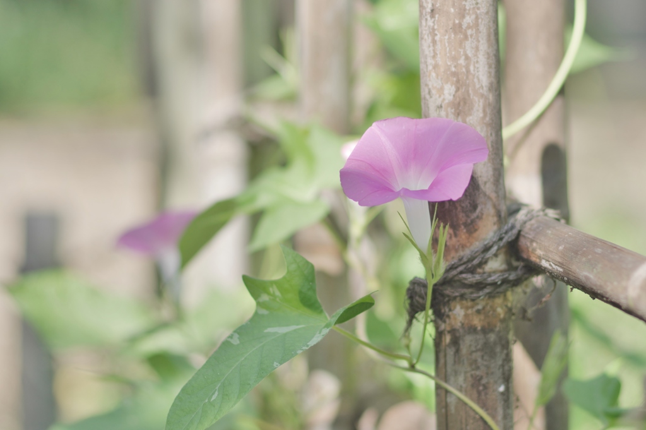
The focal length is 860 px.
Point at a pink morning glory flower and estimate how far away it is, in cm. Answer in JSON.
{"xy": [412, 166], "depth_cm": 30.1}
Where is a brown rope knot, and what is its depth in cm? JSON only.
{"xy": [475, 260], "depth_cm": 31.3}
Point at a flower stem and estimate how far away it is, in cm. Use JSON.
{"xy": [426, 317], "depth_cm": 30.7}
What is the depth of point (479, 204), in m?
0.315
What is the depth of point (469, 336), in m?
0.323
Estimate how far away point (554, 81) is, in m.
0.398
